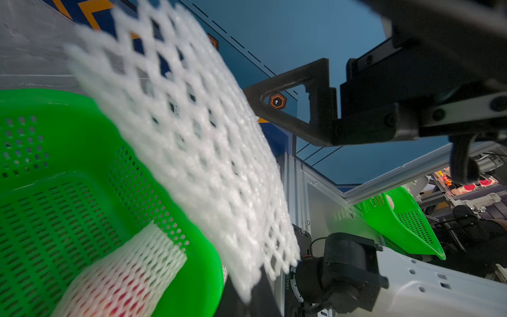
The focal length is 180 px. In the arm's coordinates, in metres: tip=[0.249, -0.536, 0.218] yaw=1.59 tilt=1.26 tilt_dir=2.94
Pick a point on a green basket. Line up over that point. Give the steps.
Green basket: pixel (81, 196)
Spot straight below the gripper: (165, 291)
Error right in the picture: about -0.120 m
Error up in the picture: about 0.085 m
Picture right, in the arm's axes = (cos(yaw), sin(yaw)) = (cos(1.59), sin(1.59)) = (-0.019, 1.000)
Picture up, in the arm's axes = (-sin(yaw), cos(yaw)) = (-1.000, -0.019)
Move = error right * picture right + error up * picture up = -0.120 * (-0.019, 1.000) + 0.085 * (-1.000, -0.019) = (-0.083, -0.122) m
Goal = tip + move = (0.249, -0.536) + (-0.083, -0.122) = (0.166, -0.658) m
Length of the move = sqrt((-0.083)^2 + (-0.122)^2) = 0.148 m
Lined up before moving (within 0.02 m)? 0.148 >= 0.02, so no
